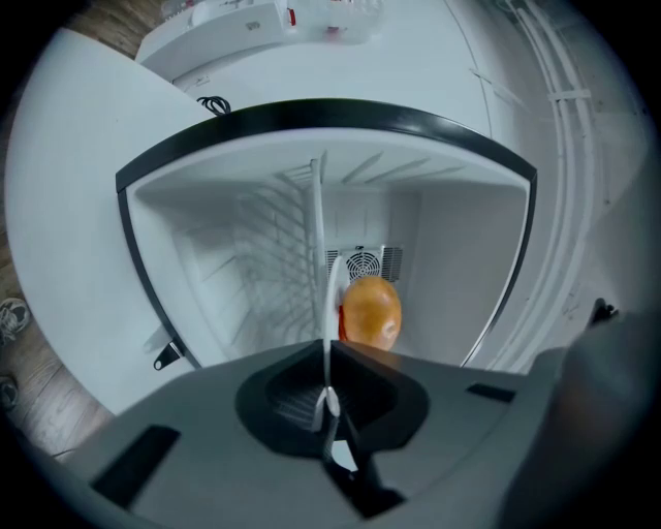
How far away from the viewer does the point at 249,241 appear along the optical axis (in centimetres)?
30.2

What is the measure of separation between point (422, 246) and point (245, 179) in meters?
0.342

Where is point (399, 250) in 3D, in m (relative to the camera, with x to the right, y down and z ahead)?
(0.155, -0.030, 0.336)

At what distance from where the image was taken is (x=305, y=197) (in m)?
0.280

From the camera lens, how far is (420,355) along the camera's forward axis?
30.3 cm

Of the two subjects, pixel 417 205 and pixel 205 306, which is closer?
pixel 205 306

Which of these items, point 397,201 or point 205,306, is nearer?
point 205,306

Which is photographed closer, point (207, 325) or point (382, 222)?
point (207, 325)

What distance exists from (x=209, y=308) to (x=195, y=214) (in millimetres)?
136

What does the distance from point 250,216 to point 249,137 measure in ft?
0.769

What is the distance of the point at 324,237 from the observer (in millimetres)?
316

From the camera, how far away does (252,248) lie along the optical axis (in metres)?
0.309

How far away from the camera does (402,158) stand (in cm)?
10.6

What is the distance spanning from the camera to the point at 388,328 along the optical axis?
0.472 ft

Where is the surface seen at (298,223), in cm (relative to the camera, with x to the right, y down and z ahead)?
(-6.3, -8.0, 30.0)

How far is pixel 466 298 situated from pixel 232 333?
16.11 inches

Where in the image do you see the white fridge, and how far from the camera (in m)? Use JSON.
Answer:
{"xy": [465, 270], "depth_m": 0.206}

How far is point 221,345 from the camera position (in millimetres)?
206
